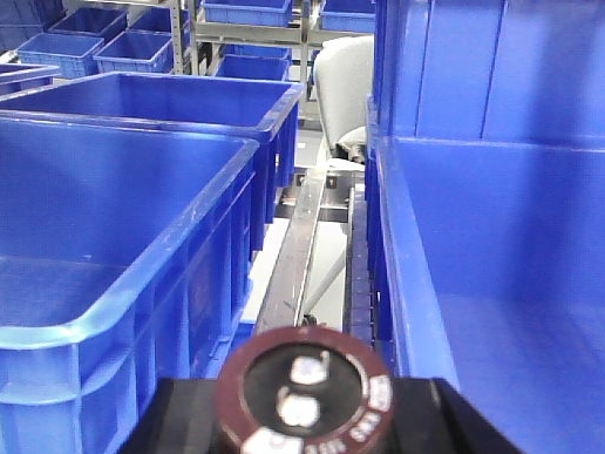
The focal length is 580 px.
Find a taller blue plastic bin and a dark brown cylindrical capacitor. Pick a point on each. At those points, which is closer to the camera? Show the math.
Taller blue plastic bin: at (149, 99), depth: about 98.9 cm
Dark brown cylindrical capacitor: at (305, 392), depth: about 9.3 cm
Comparison: 9.3 < 98.9
Answer: dark brown cylindrical capacitor
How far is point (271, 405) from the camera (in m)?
0.091
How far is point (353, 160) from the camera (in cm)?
140.3
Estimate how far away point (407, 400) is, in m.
0.104
